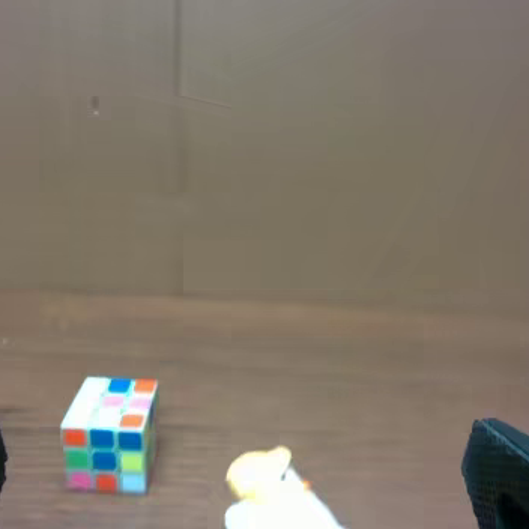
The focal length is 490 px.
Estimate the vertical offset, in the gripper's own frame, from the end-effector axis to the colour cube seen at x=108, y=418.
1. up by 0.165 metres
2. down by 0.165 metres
2
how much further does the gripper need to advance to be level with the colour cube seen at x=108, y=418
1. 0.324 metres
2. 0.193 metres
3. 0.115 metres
2
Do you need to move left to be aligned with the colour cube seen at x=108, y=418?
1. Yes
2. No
1
